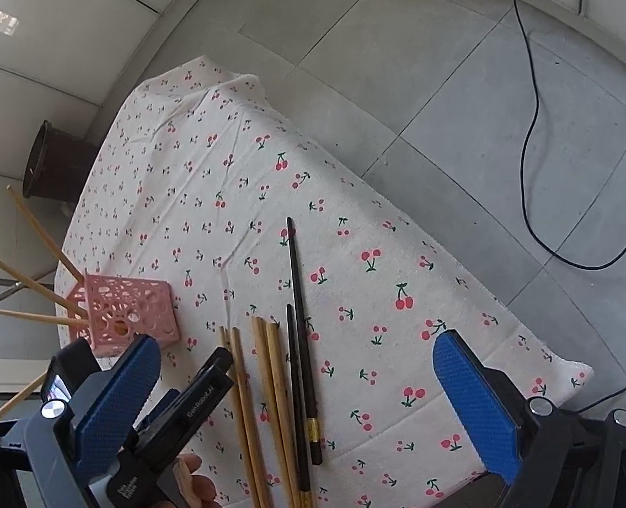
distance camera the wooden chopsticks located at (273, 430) approximately 10 in
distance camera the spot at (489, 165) approximately 17 in
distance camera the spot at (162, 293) approximately 13 in
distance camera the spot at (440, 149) approximately 19 in
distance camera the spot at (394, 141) approximately 20 in
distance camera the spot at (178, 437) approximately 7 in
